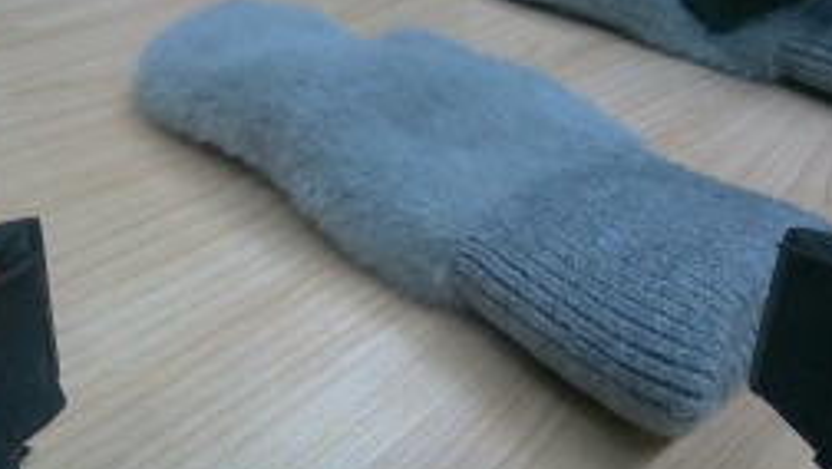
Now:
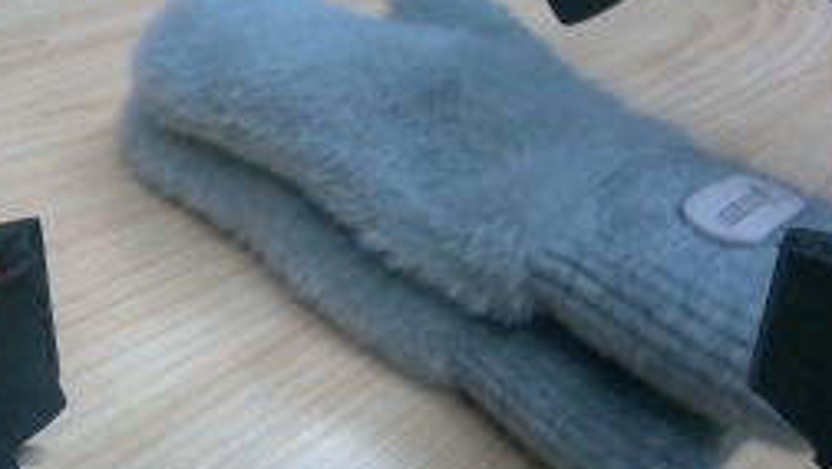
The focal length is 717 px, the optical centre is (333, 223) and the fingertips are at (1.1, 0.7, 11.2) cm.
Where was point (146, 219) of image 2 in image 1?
[128, 186]
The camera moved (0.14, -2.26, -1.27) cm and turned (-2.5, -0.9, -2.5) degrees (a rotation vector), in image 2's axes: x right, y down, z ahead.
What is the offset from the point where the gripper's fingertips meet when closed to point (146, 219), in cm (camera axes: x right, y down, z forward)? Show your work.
Match in image 1: (128, 186)
Lens distortion: small
Without the rotation = (128, 186) rotated by (2.5, 0.9, 2.5) degrees = (142, 146)
Parallax in y = 146 - 219 = -73 px
Pixels from centre = 146 - 223 = -77 px
Depth = (focal length · move down - pixels from centre · move ahead) / parallax = (717 · (-2.26) - (-77) · (-1.27)) / (-73) = (-1620.42 - 97.79) / (-73) = -1718.21 / (-73) = 23.5 cm
Right of the camera = (x - centre x) · depth / focal length = (146 - 333) · 23.5 / 717 = -6.1 cm
Down from the camera = (y - centre y) · depth / focal length = (219 - 223) · 23.5 / 717 = -0.1 cm
From the fingertips = (right, down, depth) - fingertips = (-6.1, -0.1, 23.5) - (1.1, 0.7, 11.2) = (-7.2, -0.8, 12.3) cm
Between the fingers? no
